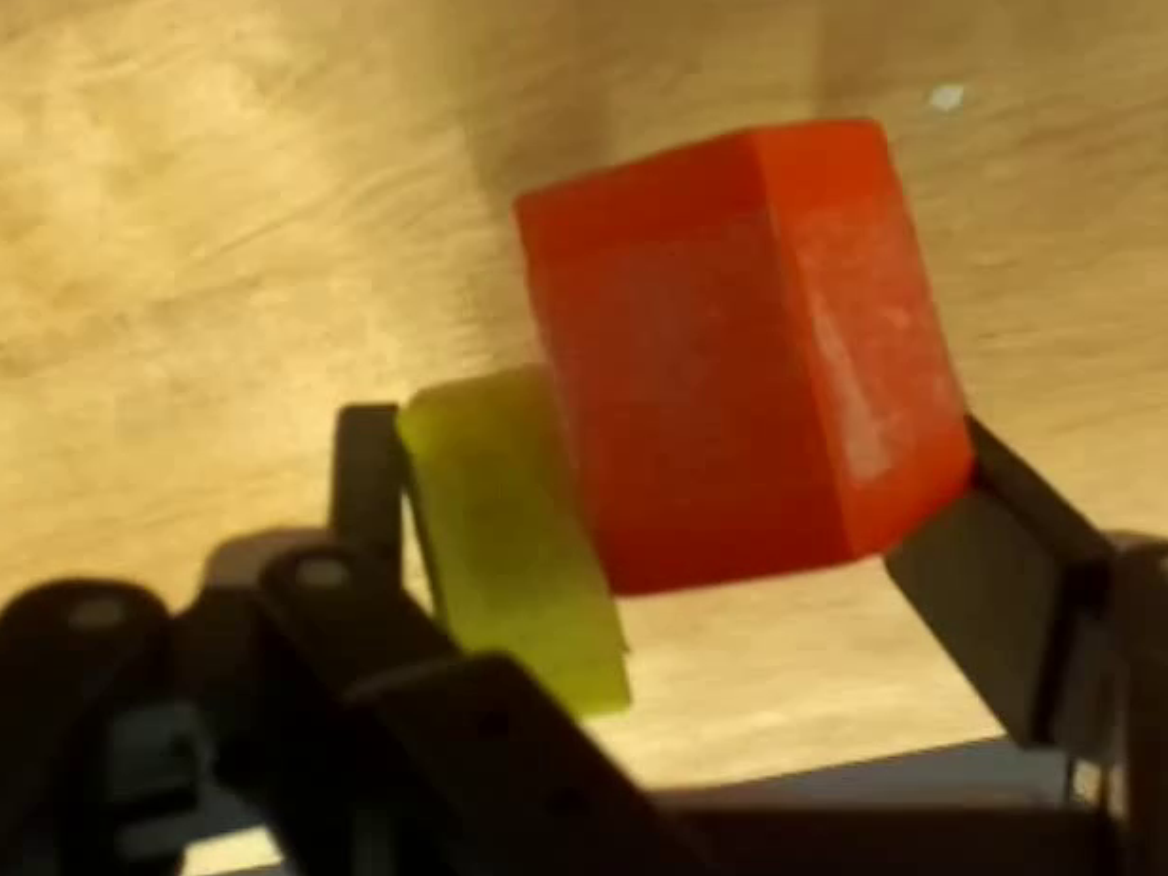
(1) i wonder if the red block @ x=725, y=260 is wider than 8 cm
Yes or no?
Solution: no
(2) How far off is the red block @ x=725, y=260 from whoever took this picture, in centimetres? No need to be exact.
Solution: 14 cm
